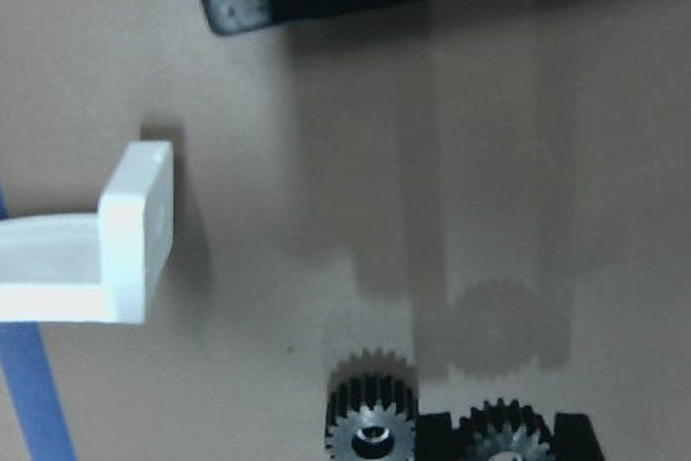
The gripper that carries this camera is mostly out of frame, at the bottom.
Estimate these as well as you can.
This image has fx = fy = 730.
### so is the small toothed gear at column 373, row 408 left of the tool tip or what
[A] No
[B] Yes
B

